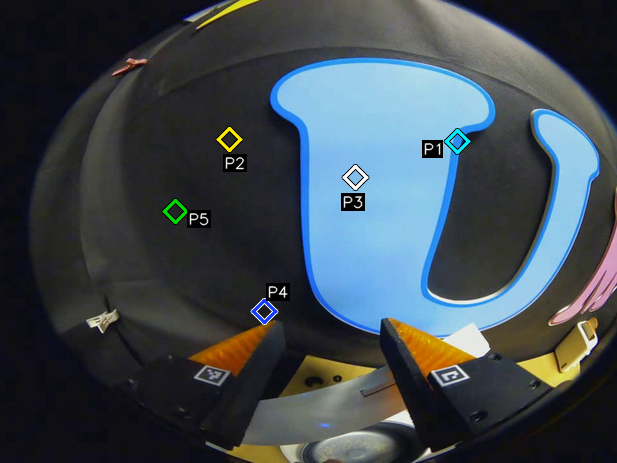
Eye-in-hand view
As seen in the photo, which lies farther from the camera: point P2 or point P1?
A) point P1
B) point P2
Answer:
B)
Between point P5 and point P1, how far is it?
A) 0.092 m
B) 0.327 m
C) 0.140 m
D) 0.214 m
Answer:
B)
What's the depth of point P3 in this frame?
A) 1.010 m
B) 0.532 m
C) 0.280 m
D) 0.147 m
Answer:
D)
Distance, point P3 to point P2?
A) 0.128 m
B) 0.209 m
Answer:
A)
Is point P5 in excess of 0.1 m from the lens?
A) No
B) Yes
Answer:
B)
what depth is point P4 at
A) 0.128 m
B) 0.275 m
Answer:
B)
